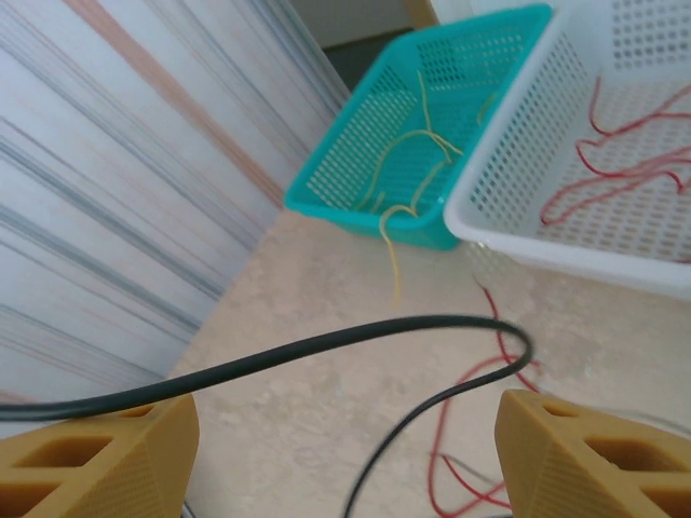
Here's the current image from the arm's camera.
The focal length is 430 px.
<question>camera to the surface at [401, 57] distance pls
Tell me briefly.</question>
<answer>From the viewpoint of this photo, the surface at [401, 57] is 67.9 centimeters away.</answer>
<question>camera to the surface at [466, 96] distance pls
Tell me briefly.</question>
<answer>From the viewpoint of this photo, the surface at [466, 96] is 66.1 centimeters away.</answer>
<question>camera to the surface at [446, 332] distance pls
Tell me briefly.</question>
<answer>From the viewpoint of this photo, the surface at [446, 332] is 46.1 centimeters away.</answer>
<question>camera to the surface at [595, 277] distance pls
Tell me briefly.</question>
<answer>From the viewpoint of this photo, the surface at [595, 277] is 39.9 centimeters away.</answer>
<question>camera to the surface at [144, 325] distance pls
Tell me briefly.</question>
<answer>From the viewpoint of this photo, the surface at [144, 325] is 73.0 centimeters away.</answer>
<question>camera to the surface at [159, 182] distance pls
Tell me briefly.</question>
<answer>From the viewpoint of this photo, the surface at [159, 182] is 70.3 centimeters away.</answer>
